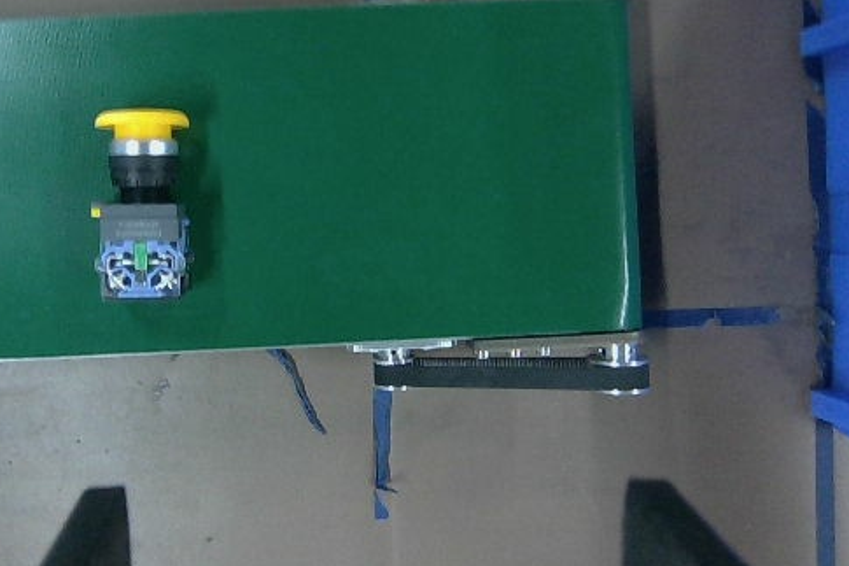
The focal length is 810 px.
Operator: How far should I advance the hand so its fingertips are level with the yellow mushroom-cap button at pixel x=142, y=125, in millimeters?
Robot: approximately 197 millimeters
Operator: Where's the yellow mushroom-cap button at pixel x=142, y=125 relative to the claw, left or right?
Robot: left
